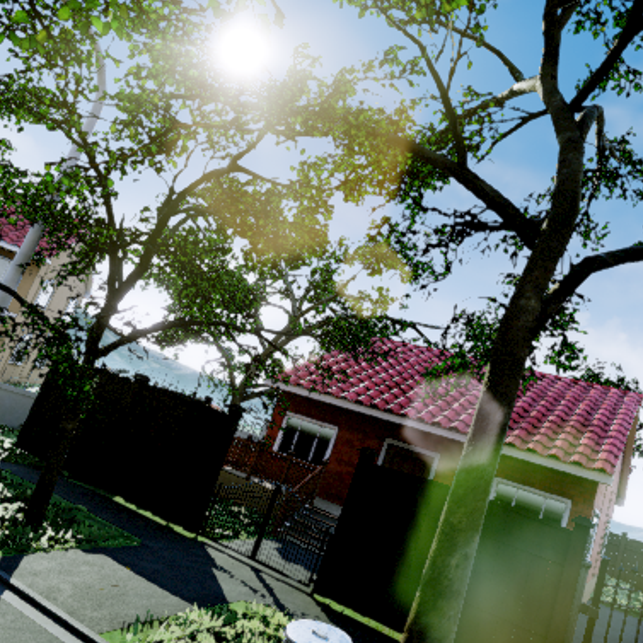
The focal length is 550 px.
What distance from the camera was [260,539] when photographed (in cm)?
1037

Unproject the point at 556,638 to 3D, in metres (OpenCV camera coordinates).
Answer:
(3.35, 4.52, 7.13)

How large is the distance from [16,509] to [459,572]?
7.62 meters

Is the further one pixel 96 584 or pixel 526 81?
pixel 526 81

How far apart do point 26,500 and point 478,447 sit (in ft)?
26.8

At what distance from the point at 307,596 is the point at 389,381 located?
29.2ft

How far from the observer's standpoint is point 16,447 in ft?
47.7

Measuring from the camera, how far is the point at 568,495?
12557 millimetres

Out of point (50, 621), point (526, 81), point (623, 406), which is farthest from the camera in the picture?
point (623, 406)

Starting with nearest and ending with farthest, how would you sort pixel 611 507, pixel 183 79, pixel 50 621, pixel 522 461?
pixel 50 621, pixel 183 79, pixel 522 461, pixel 611 507

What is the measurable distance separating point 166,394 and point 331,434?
5.70 meters

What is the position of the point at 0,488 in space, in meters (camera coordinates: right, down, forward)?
(-5.44, 2.96, 10.44)

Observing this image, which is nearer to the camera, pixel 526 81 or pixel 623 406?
pixel 526 81

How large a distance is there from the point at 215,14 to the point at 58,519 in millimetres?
8664

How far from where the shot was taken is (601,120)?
33.9 ft

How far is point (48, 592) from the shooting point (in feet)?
23.2

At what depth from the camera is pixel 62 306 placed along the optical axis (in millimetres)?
34858

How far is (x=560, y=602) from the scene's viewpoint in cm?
726

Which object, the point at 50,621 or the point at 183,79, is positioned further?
the point at 183,79

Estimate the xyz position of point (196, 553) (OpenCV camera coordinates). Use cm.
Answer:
(-212, 416, 1005)

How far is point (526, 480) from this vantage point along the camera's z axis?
13.2m

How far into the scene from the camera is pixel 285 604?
8.56 metres

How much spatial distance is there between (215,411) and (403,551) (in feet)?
16.5
